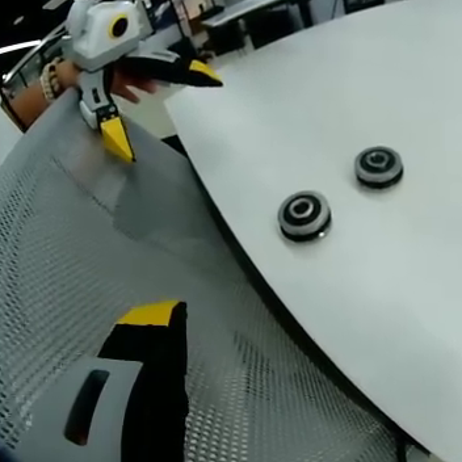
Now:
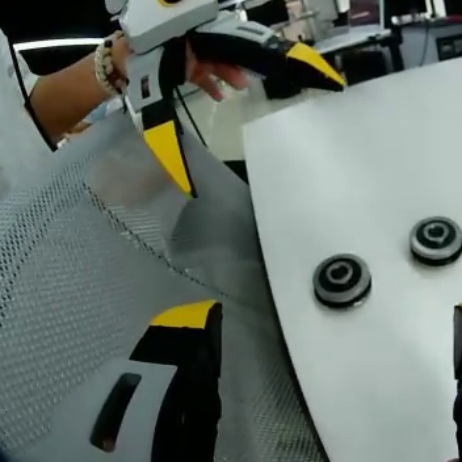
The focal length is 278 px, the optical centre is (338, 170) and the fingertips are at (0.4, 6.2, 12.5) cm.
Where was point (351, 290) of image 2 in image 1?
[314, 222]
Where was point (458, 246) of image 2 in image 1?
[399, 168]
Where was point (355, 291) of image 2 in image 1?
[318, 222]
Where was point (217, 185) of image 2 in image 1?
[160, 163]
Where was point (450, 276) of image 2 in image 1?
[396, 195]
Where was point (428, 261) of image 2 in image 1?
[374, 185]
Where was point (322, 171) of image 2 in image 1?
[256, 127]
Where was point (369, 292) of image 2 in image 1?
[330, 220]
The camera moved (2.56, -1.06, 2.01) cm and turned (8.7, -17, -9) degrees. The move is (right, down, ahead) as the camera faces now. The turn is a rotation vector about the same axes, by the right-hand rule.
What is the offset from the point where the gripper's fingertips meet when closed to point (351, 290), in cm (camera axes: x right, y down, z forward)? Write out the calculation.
In image 1: (314, 222)
Lens distortion: small
Without the rotation = (314, 222) rotated by (-8.7, 17, 9) degrees = (386, 271)
Disparity in x = 386 - 351 = 35 px
Pixels from centre = 386 - 338 = 48 px
Depth = (focal length * move right - pixels from centre * move ahead) / disparity = (278 * 2.56 - 48 * 2.01) / 35 = (711.68 - 96.48) / 35 = 615.2 / 35 = 17.6 cm
Right of the camera ≈ 0.9 cm
Down from the camera ≈ 8.2 cm
Offset = (right, down, depth) - fingertips = (0.9, 8.2, 17.6) - (0.4, 6.2, 12.5) = (0.5, 2.0, 5.1) cm
If I closed now, would that point be between the fingertips? no
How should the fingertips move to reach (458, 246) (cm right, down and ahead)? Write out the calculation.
In image 1: (399, 168)
Lens distortion: too large to triangulate
Depth ≈ 18.4 cm
Right of the camera ≈ 8.8 cm
Down from the camera ≈ 5.5 cm
Offset = (right, down, depth) - fingertips = (8.8, 5.5, 18.4) - (0.4, 6.2, 12.5) = (8.4, -0.7, 5.9) cm
If I closed now, would that point be between the fingertips? no
